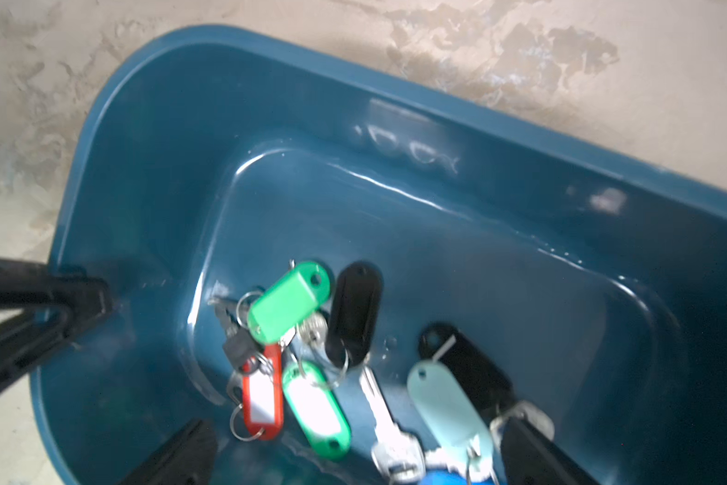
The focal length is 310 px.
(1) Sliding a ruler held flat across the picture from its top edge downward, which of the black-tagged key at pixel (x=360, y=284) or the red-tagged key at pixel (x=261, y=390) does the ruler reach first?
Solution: the black-tagged key
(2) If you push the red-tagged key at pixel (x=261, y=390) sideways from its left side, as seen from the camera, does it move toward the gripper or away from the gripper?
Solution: toward the gripper
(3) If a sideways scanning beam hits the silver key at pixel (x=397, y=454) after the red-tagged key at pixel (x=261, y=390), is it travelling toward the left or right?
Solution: right
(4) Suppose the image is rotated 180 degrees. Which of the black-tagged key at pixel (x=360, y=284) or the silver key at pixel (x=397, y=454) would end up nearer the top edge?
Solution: the silver key
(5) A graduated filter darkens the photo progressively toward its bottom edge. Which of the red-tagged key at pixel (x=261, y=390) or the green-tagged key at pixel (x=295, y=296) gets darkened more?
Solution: the red-tagged key
